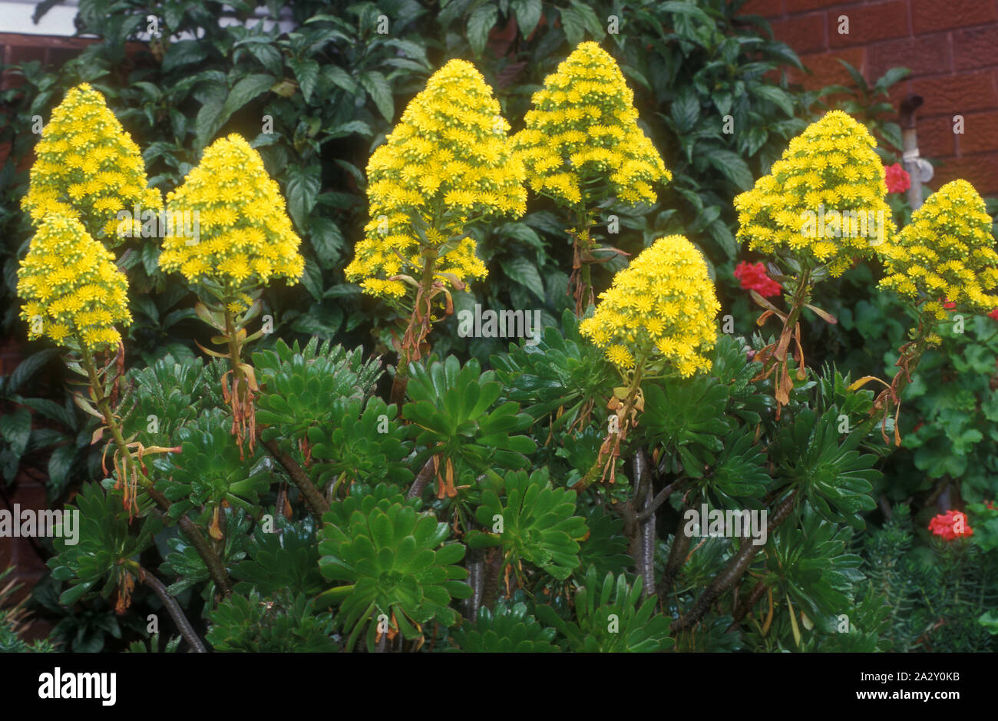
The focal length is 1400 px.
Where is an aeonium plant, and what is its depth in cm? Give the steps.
Position in the image: (434, 203)
Opposite edges: (392, 401), (473, 66)
Size in pixels = sqrt((473 - 392)**2 + (401 - 66)**2) = 345 px
True size ~ 46.6 cm
Depth = focal length * true size / size in pixels = 1400 * 46.6 / 345 = 189.1 cm
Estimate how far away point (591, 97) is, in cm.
206.8
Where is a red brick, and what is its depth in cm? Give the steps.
Position in the image: (910, 55)
Opposite edges: (867, 59), (949, 52)
Size in pixels = sqrt((949 - 867)**2 + (59 - 52)**2) = 82 px
True size ~ 20.5 cm
Depth = focal length * true size / size in pixels = 1400 * 20.5 / 82 = 350.0 cm
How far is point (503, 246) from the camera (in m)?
3.050
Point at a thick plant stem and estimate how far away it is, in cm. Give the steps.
Position in the image: (148, 484)
Opposite edges: (80, 344), (228, 595)
Size in pixels = sqrt((228 - 80)**2 + (595 - 344)**2) = 291 px
True size ~ 40.2 cm
Depth = focal length * true size / size in pixels = 1400 * 40.2 / 291 = 193.4 cm
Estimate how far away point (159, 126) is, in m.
3.121
